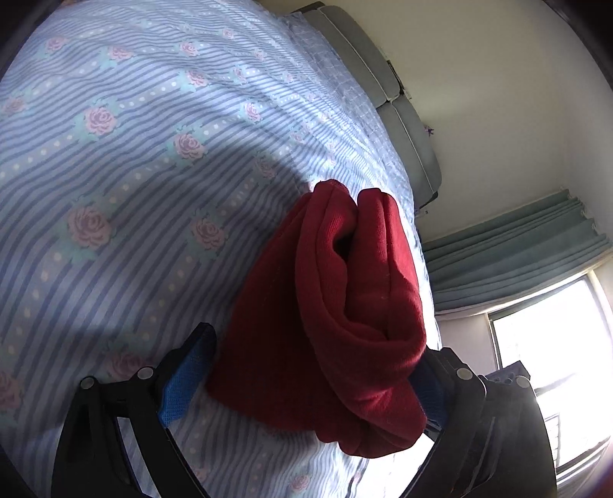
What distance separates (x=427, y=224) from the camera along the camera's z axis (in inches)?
87.87

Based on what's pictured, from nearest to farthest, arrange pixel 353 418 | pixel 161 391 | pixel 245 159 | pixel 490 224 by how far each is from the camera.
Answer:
pixel 161 391 < pixel 353 418 < pixel 245 159 < pixel 490 224

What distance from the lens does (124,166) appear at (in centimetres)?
8.8

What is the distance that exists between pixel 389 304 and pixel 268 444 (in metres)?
0.119

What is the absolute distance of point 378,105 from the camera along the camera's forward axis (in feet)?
4.349

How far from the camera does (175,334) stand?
0.315 feet

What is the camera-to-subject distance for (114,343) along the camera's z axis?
0.070m

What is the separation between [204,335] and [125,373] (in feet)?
0.139

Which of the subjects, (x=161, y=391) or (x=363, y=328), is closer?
(x=161, y=391)

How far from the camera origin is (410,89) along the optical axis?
140.5cm

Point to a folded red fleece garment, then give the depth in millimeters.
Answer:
[337,307], 88 millimeters

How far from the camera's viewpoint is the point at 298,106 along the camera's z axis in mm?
286

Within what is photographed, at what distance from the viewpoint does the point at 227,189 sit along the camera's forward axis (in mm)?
145

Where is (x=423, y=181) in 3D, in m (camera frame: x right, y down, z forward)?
(0.979, -0.645, 1.665)

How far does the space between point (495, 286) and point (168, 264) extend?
6.991 feet

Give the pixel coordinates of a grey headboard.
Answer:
(387, 96)

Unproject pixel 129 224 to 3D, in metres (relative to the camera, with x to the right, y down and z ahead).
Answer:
(-0.082, -0.017, 0.088)

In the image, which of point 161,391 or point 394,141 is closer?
point 161,391

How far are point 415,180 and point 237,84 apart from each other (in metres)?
1.796
